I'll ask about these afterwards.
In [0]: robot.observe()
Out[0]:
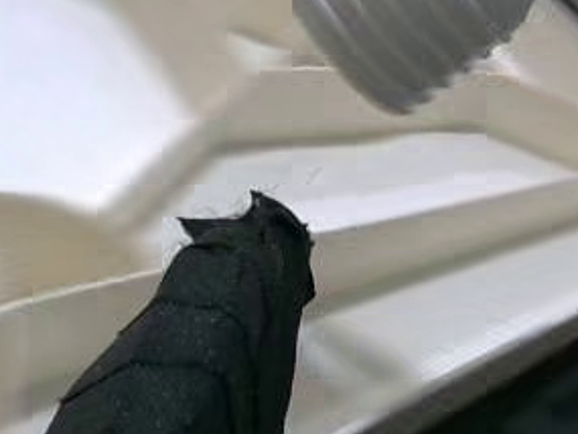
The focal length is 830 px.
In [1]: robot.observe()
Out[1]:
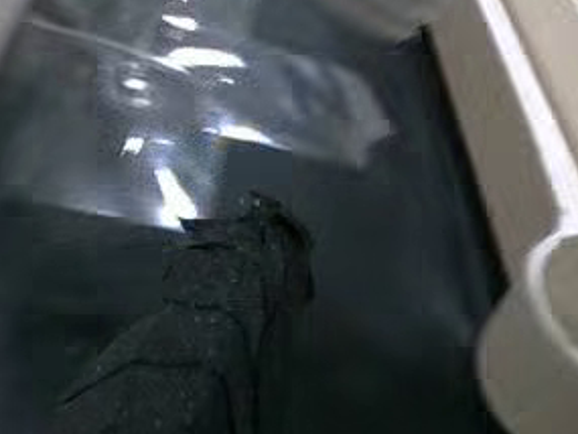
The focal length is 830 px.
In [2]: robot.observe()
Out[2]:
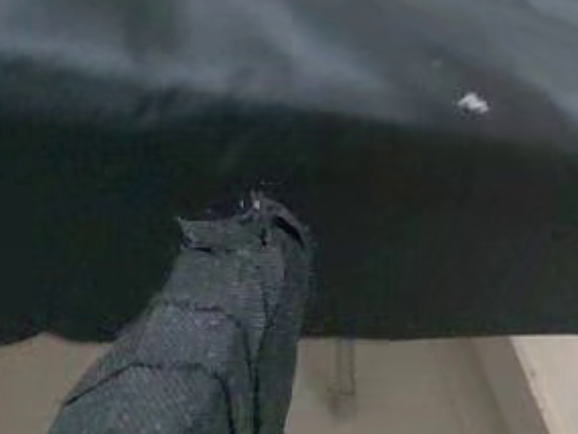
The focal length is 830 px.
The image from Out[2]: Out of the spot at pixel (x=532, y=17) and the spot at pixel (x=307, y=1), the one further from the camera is the spot at pixel (x=532, y=17).
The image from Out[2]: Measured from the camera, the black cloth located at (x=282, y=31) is 0.208 meters away.
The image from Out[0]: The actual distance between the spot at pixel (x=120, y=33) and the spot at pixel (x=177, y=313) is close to 0.218 meters.
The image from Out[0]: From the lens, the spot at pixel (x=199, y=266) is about 0.086 meters away.
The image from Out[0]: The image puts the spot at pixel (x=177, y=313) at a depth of 0.078 meters.
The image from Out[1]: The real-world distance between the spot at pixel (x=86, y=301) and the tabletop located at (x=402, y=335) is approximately 0.074 meters.
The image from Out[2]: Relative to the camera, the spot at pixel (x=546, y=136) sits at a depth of 0.236 meters.
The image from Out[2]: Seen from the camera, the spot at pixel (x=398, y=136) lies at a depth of 0.212 meters.
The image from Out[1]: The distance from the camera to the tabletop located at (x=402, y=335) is 0.206 meters.
